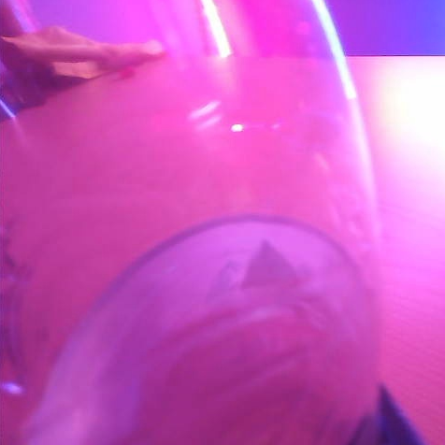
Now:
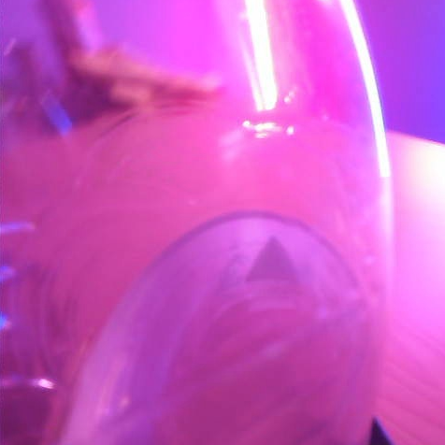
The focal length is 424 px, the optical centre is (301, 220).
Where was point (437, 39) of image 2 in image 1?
out of view
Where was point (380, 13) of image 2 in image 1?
out of view
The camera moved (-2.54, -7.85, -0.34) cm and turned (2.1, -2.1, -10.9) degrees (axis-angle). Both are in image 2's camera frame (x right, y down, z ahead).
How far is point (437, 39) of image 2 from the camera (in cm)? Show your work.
Same point in image 1: out of view, so can't triangulate
Estimated depth ≈ 178.5 cm
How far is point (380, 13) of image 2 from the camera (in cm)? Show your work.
Same point in image 1: out of view, so can't triangulate
Estimated depth ≈ 192.4 cm
